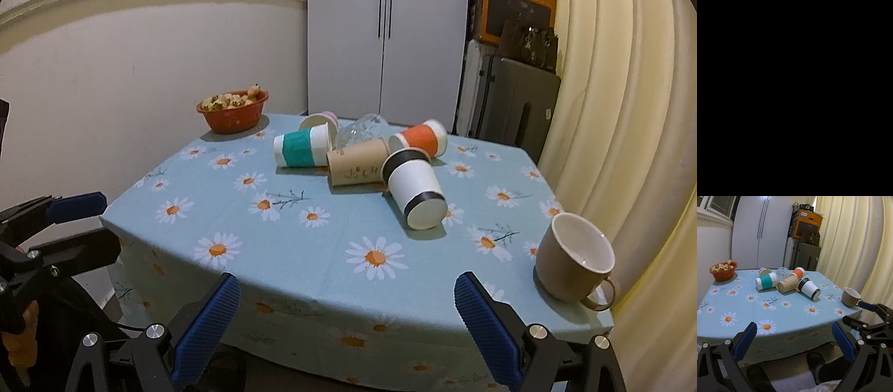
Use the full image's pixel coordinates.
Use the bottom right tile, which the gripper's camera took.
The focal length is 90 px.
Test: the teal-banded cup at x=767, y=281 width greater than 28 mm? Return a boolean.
True
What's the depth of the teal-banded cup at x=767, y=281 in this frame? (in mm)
383 mm.
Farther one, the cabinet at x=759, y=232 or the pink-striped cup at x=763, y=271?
The cabinet.
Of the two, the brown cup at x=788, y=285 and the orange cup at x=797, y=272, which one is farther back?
The orange cup.
